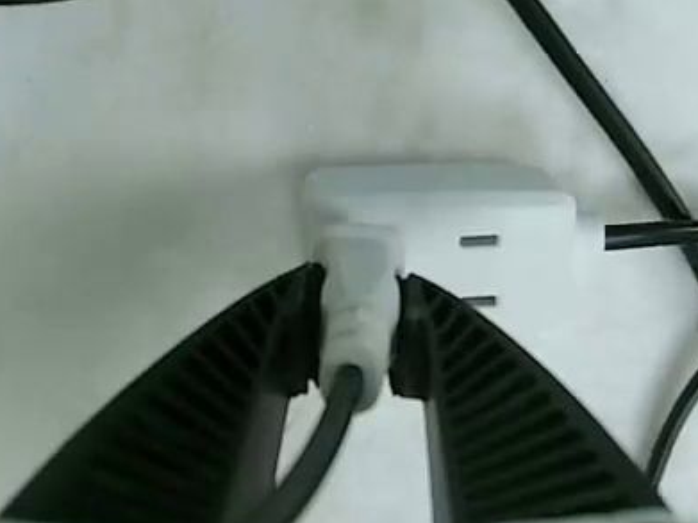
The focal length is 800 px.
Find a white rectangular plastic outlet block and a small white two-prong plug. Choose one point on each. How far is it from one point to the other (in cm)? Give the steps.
White rectangular plastic outlet block: pixel (440, 202), depth: about 14.7 cm
Small white two-prong plug: pixel (354, 336), depth: about 12.1 cm
Gap in the image plane: about 2.5 cm
Depth gap = 14.7 - 12.1 = 2.6 cm
Straight-line distance = sqrt(gap in the image plane^2 + depth gap^2) = sqrt(2.5^2 + 2.6^2) = 3.6 cm
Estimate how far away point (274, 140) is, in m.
0.16
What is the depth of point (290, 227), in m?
0.17
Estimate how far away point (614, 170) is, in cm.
16.5
